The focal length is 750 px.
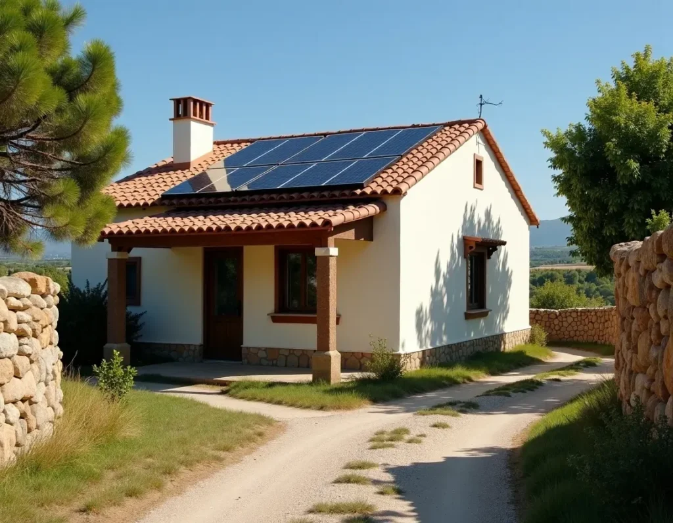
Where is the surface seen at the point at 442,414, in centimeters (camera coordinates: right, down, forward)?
(150, 217, 1062)

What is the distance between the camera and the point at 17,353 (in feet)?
22.5

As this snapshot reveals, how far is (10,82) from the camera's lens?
7.72 m

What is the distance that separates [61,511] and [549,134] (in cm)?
1318

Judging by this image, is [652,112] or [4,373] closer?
[4,373]

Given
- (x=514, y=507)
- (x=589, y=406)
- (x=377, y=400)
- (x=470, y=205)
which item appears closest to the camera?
(x=514, y=507)

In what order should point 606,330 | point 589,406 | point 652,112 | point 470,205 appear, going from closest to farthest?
1. point 589,406
2. point 652,112
3. point 470,205
4. point 606,330

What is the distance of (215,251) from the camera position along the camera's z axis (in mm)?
16438

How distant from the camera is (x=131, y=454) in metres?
7.62

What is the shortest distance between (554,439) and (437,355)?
8346 mm

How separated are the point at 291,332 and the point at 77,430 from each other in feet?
26.1

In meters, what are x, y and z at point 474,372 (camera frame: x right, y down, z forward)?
(2.82, 2.28, 15.34)

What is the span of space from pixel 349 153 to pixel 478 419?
8027 millimetres

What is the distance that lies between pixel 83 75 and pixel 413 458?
6097 mm

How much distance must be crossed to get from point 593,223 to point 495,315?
449cm

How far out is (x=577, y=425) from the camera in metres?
8.02

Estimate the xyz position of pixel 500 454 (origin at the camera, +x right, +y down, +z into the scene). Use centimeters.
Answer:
(184, 217, 839)

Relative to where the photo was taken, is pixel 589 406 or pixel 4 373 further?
pixel 589 406

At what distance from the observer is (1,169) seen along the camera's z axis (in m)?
9.25

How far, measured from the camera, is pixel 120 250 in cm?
1504

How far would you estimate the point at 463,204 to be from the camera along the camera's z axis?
1747 cm

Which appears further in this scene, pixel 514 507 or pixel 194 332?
pixel 194 332

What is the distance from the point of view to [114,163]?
9.56 m
